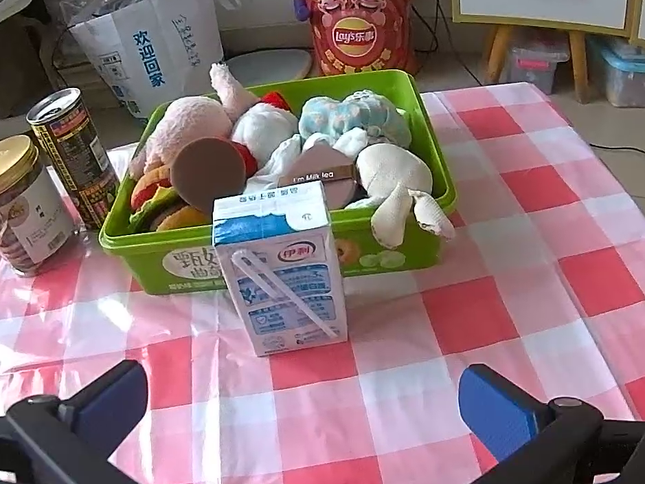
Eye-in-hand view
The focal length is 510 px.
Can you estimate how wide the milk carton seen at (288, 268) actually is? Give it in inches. Roughly 2.5 in
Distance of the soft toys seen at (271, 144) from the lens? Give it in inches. Roughly 15.0 in
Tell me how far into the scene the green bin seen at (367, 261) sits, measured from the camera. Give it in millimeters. Roughly 363 mm
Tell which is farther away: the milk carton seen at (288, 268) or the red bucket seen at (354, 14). The red bucket
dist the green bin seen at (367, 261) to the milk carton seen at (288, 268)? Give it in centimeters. Roughly 9.7 cm
